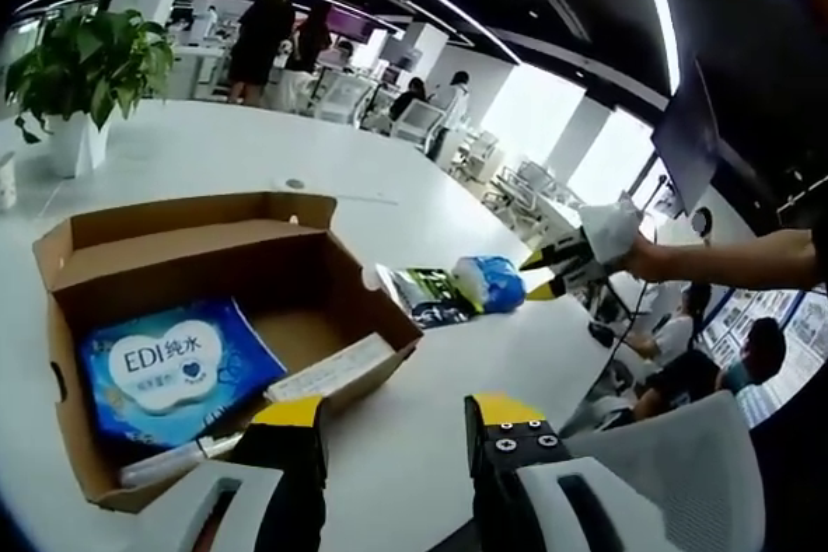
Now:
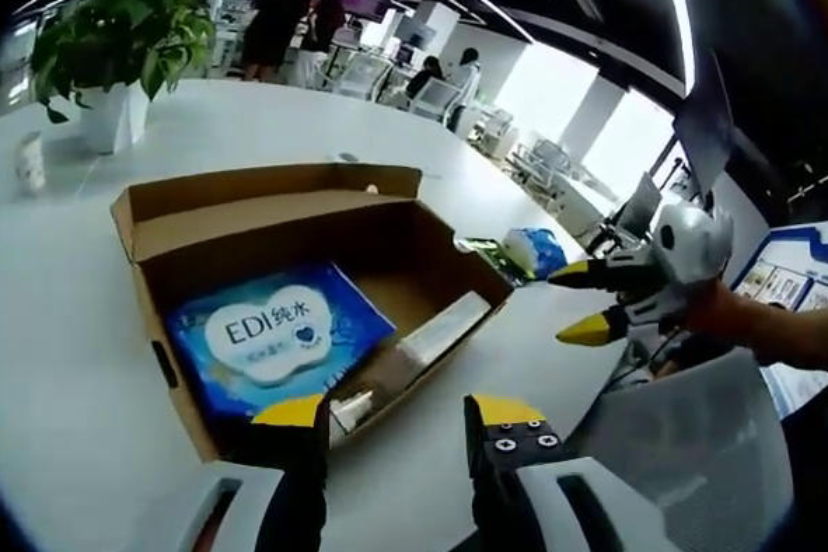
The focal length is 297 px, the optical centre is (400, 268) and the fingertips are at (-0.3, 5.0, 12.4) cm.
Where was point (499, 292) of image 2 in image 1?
[406, 334]
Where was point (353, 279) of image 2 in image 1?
[249, 317]
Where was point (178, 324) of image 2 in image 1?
[89, 348]
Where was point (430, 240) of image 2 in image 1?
[340, 274]
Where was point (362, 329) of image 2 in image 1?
[249, 369]
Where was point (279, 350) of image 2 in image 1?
[165, 382]
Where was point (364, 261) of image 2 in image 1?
[274, 296]
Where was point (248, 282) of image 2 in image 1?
[152, 314]
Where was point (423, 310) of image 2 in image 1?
[319, 352]
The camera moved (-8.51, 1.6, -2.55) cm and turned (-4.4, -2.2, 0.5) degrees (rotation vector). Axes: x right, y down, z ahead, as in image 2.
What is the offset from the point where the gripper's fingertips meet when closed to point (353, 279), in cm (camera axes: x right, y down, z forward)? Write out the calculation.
Match in image 1: (249, 317)
Lens distortion: too large to triangulate
Estimated depth ~ 32.4 cm
Right of the camera = (x - centre x) * depth / focal length = (353 - 400) * 32.4 / 297 = -5.1 cm
Down from the camera = (y - centre y) * depth / focal length = (279 - 268) * 32.4 / 297 = 1.2 cm
Offset = (right, down, depth) - fingertips = (-5.1, 1.2, 32.4) - (-0.3, 5.0, 12.4) = (-4.8, -3.8, 20.0) cm
Between the fingers? no
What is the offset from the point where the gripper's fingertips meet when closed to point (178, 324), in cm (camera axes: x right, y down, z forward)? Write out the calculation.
Match in image 1: (89, 348)
Lens distortion: too large to triangulate
Estimated depth ~ 17.1 cm
Right of the camera ~ -16.4 cm
Down from the camera ~ 4.1 cm
Offset = (right, down, depth) - fingertips = (-16.4, 4.1, 17.1) - (-0.3, 5.0, 12.4) = (-16.1, -0.9, 4.7) cm
Between the fingers? no
